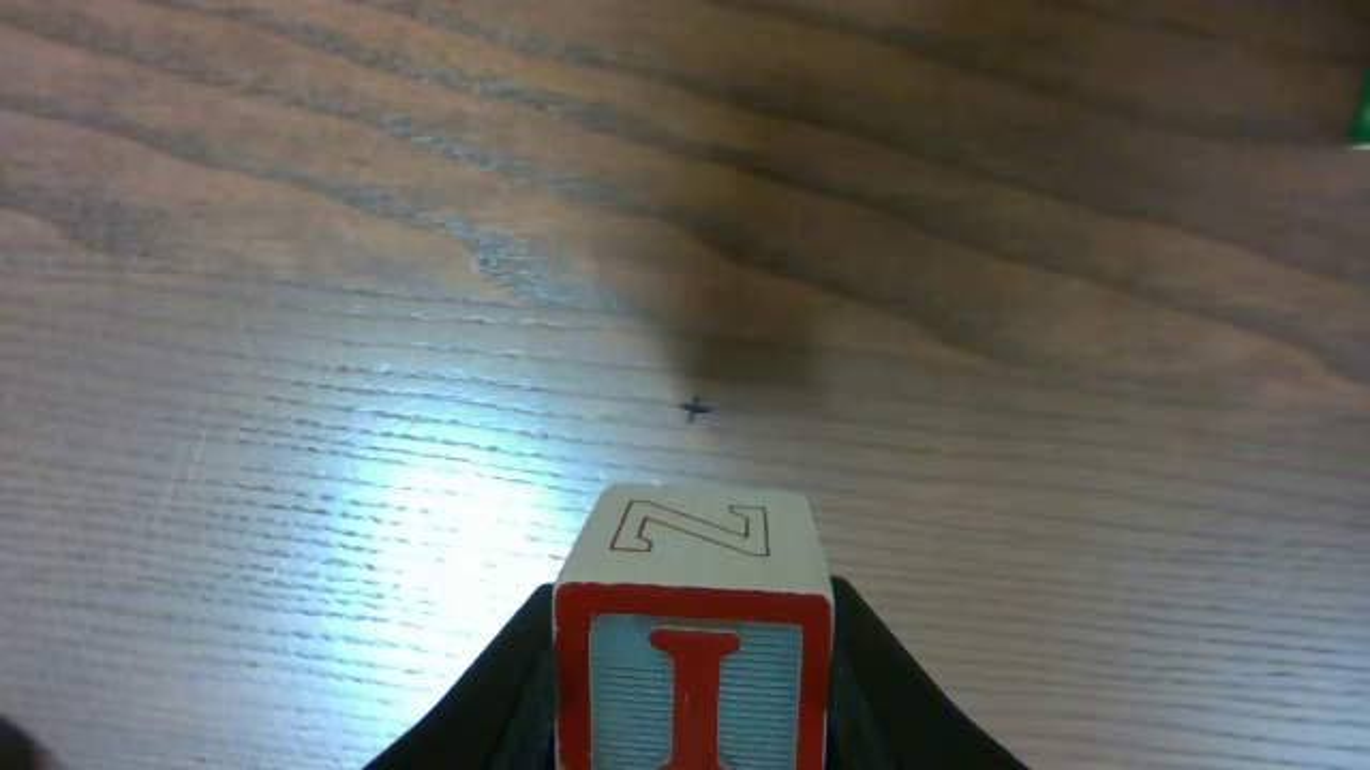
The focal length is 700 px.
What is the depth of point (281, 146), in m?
0.132
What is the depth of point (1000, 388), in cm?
14.6
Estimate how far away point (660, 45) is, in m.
0.130
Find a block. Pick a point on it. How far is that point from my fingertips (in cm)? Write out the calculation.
Where the fingertips would meet: pixel (677, 636), depth ≈ 9.5 cm
Block: pixel (692, 599), depth ≈ 7.3 cm
Forward = object depth − fingertip depth = 7.3 − 9.5 = -2.2 cm
Right of the fingertips ≈ 0.2 cm
Down from the fingertips ≈ -1.2 cm
Total distance = √(forward² + right² + down²) = √((-2.2)² + 0.2² + (-1.2)²) = 2.5 cm
